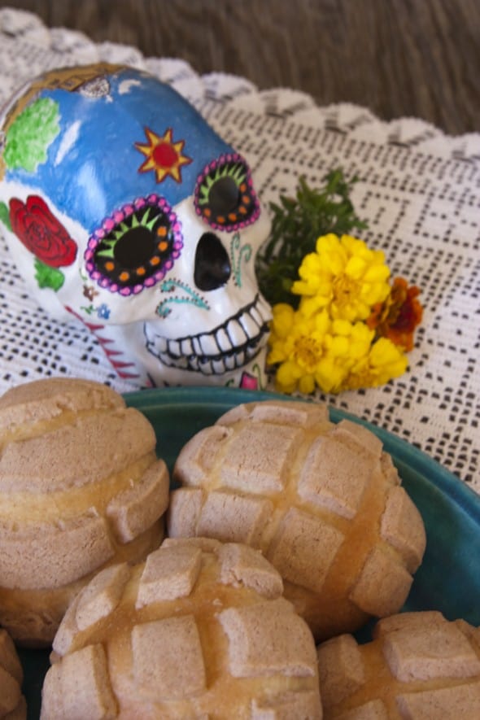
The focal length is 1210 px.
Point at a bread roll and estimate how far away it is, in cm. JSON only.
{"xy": [185, 641], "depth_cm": 41.7}
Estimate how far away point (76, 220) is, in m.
0.530
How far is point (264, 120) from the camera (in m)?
0.781
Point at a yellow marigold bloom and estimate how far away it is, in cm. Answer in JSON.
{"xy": [315, 350], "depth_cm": 59.5}
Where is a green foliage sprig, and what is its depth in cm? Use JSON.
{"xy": [303, 232], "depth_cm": 63.7}
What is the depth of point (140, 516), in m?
0.472
